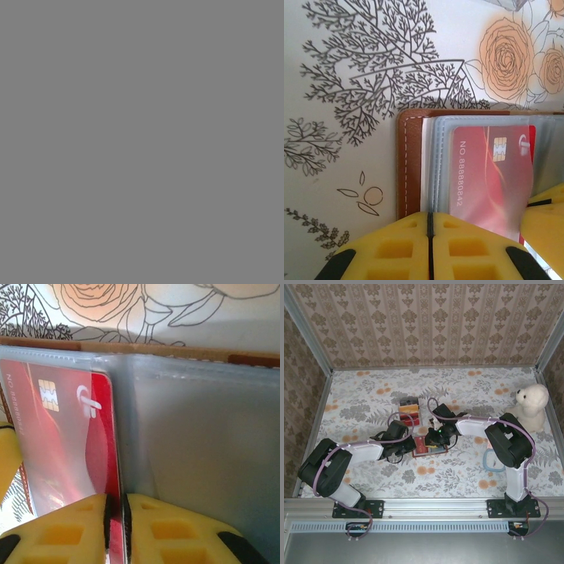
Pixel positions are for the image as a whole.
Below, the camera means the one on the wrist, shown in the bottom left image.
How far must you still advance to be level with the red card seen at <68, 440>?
2.7 cm
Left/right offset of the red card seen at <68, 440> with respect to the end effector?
2.2 cm left
